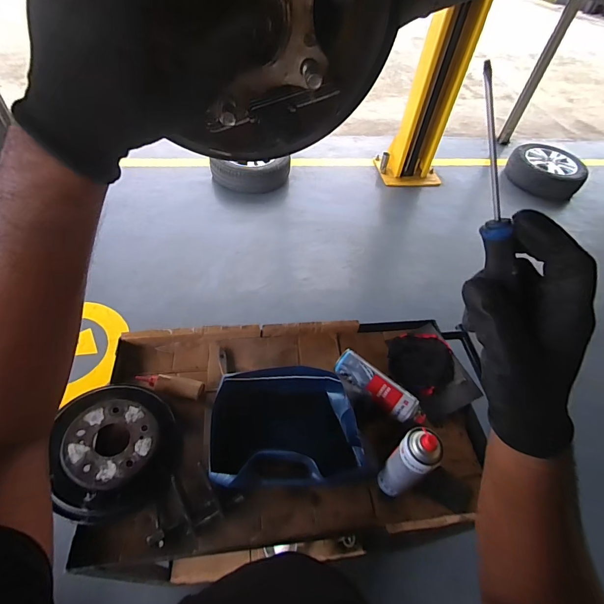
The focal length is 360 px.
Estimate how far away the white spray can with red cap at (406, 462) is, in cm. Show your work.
Opposite edges: (434, 433), (387, 496)
Real size ≈ 14.5 cm
Size in pixels = √((434 - 387)² + (496 - 433)²) = 79 px
Distance from the camera = focal length · real size / size in pixels = 360 · 14.5 / 79 = 66.1 cm
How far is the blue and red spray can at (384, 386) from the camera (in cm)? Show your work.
Opposite edges: (338, 358), (423, 421)
Real size ≈ 24.3 cm
Size in pixels = √((423 - 338)² + (421 - 358)²) = 106 px
Distance from the camera = focal length · real size / size in pixels = 360 · 24.3 / 106 = 82.5 cm
